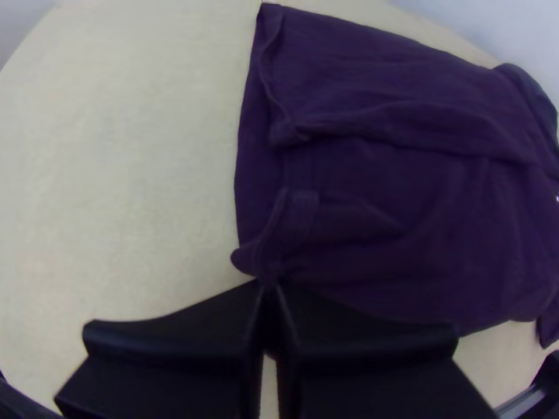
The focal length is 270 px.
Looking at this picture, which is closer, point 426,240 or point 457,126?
point 426,240

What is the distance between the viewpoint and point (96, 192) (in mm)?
146

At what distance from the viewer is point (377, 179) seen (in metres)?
0.168

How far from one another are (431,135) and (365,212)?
98 mm

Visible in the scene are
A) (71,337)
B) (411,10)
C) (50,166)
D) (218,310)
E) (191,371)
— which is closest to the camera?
(191,371)

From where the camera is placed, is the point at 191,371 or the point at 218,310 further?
the point at 218,310

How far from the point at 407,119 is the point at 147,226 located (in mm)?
198

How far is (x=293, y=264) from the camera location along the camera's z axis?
0.472 ft

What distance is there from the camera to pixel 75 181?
0.146m

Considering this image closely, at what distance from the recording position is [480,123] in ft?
0.636

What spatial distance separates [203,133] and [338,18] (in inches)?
8.00

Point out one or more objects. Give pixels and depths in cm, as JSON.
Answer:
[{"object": "t-shirt", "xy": [418, 201], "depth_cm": 16.8}]

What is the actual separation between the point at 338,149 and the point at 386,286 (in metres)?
0.094

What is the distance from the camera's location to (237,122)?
17.7 cm

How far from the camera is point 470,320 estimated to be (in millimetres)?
149

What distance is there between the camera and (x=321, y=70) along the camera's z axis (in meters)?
0.197

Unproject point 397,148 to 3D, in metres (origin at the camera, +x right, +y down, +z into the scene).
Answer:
(0.086, -0.045, 0.179)

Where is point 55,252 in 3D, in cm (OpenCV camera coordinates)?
(-14.7, 2.8, 12.9)
